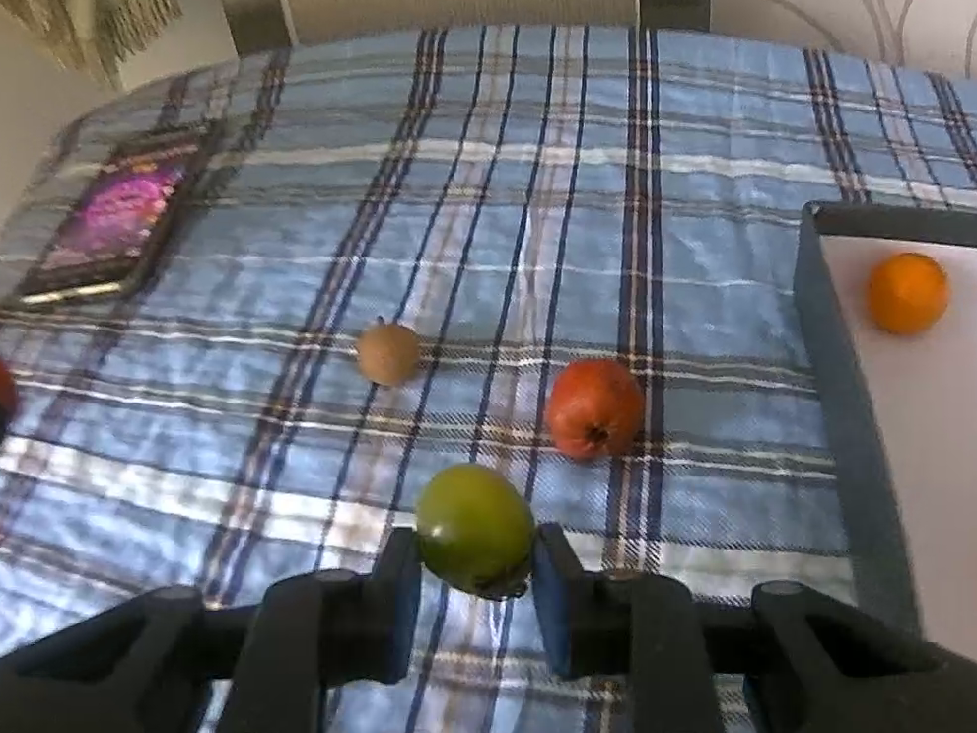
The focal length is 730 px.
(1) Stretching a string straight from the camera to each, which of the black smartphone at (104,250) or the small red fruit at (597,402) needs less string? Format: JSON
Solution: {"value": "the small red fruit"}
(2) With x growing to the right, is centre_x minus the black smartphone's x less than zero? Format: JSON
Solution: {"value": "no"}
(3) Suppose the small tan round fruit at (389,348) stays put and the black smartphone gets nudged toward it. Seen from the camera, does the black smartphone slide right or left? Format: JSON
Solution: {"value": "right"}
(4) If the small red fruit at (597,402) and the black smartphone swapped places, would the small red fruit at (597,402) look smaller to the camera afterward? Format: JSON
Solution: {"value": "yes"}
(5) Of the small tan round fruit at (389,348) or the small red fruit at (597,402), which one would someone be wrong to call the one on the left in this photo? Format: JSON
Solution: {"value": "the small red fruit"}
